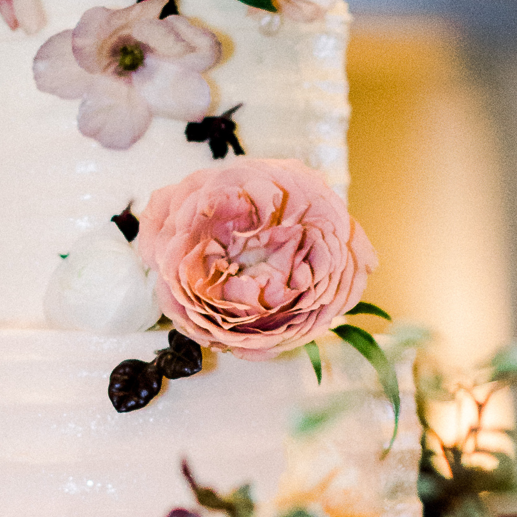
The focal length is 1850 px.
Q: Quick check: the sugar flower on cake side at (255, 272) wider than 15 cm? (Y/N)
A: N
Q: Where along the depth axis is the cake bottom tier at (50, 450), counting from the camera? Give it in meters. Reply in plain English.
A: Measured from the camera, the cake bottom tier at (50, 450) is 0.611 m away.
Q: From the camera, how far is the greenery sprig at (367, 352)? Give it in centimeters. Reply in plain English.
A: The greenery sprig at (367, 352) has a depth from the camera of 62.0 cm.
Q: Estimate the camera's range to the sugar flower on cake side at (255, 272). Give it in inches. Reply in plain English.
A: From the viewpoint of this photo, the sugar flower on cake side at (255, 272) is 23.1 in away.
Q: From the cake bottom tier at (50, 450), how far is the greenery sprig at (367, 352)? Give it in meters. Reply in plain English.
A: The cake bottom tier at (50, 450) and the greenery sprig at (367, 352) sit about 0.111 m from each other.
